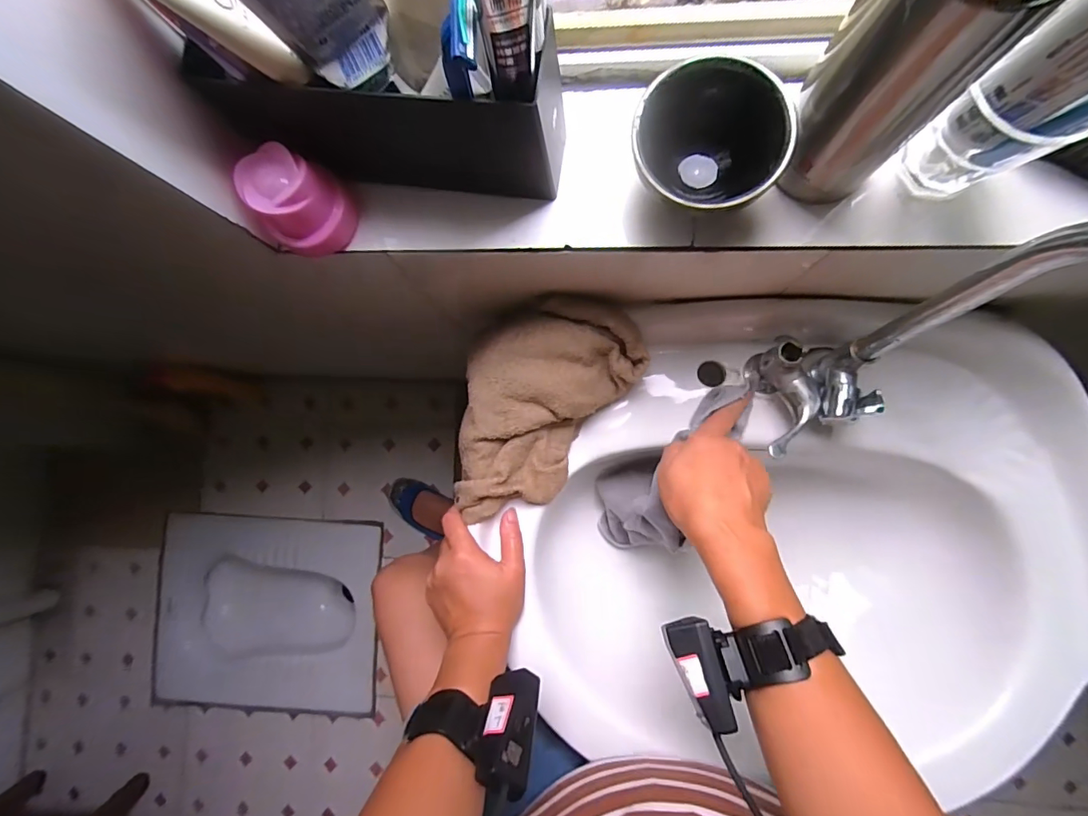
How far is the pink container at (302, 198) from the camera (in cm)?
31.5
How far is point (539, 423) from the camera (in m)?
0.41
